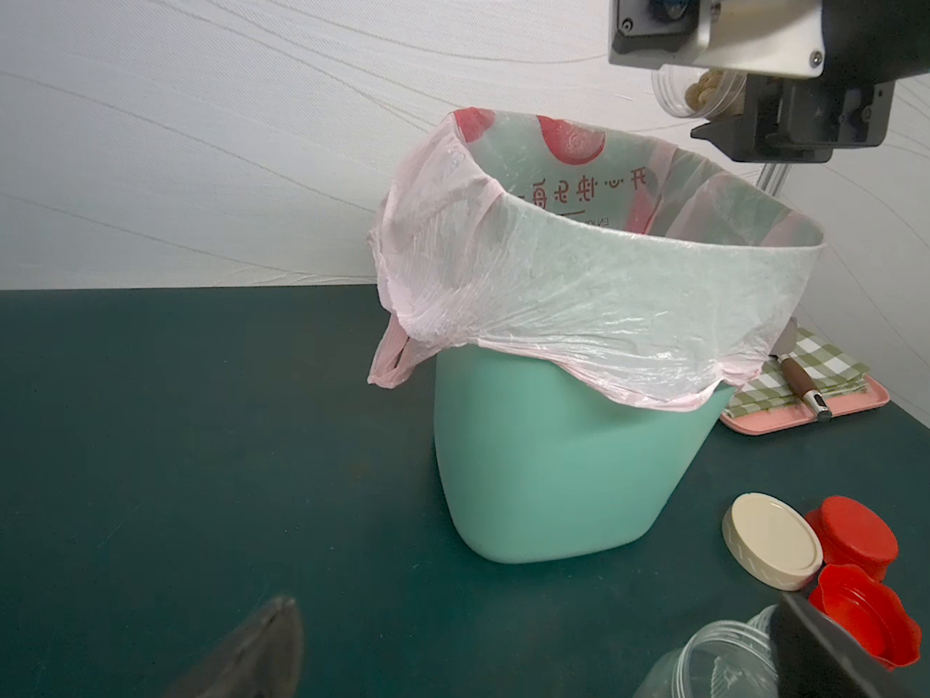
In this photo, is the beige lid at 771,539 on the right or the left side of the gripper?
right

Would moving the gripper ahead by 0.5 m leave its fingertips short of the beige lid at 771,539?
no

